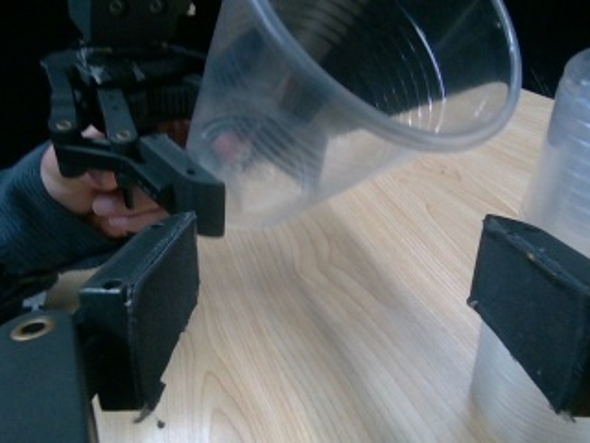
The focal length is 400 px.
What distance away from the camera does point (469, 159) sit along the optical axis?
0.416m

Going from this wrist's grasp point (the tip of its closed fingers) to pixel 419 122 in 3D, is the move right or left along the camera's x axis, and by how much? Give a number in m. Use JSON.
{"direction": "right", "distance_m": 0.027}

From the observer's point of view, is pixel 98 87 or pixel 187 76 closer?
pixel 98 87

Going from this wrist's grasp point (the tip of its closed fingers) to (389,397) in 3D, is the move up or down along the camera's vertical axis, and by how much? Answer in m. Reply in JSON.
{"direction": "down", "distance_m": 0.098}

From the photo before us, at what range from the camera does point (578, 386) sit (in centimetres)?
6.8

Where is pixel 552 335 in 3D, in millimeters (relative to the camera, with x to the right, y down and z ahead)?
(47, 21, 73)

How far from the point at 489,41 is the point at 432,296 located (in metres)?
0.220

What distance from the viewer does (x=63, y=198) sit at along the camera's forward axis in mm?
227

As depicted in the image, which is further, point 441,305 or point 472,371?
point 441,305

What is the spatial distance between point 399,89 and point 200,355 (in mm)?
234

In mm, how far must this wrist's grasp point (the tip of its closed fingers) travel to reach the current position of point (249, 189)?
28

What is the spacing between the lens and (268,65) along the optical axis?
0.245 ft

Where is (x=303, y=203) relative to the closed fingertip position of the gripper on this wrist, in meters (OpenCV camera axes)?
(-0.007, -0.012, 0.009)

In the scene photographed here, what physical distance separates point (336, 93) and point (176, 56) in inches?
6.35

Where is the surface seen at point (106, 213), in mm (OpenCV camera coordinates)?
(-105, -5, 222)

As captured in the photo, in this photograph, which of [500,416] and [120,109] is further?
[500,416]

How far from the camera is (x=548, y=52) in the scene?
1197 millimetres

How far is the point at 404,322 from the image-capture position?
27.6 centimetres

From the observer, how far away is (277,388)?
254mm

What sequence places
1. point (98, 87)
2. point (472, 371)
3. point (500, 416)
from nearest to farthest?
point (98, 87) → point (500, 416) → point (472, 371)

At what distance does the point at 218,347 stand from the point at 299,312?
63 mm

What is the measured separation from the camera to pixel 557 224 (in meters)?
0.132

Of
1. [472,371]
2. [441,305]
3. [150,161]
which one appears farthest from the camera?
[441,305]

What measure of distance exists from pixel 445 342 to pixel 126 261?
236 mm

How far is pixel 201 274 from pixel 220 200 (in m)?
0.237

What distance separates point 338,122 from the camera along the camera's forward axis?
0.075 m

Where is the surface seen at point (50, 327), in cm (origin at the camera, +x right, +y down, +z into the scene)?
(-3.8, 1.6, 6.2)
